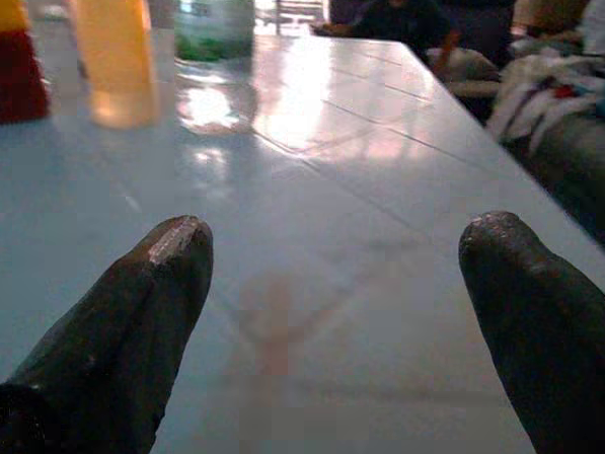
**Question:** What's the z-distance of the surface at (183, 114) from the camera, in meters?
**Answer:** 0.307 m

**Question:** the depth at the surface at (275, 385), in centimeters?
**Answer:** 12.1 cm

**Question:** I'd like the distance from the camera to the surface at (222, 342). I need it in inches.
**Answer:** 5.3 in

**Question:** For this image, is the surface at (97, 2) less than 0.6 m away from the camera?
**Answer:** yes

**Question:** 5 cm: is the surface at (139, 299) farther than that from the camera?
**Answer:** yes

